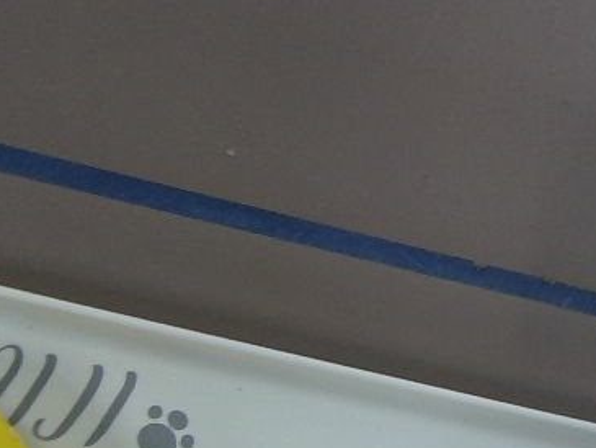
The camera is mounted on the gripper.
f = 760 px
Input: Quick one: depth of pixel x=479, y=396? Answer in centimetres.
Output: 30.0 cm.
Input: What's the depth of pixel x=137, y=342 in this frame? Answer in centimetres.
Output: Roughly 28.7 cm from the viewpoint.
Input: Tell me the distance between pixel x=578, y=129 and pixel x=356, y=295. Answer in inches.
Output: My estimate is 4.7 in.
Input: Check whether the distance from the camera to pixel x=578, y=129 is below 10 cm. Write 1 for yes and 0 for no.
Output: 0
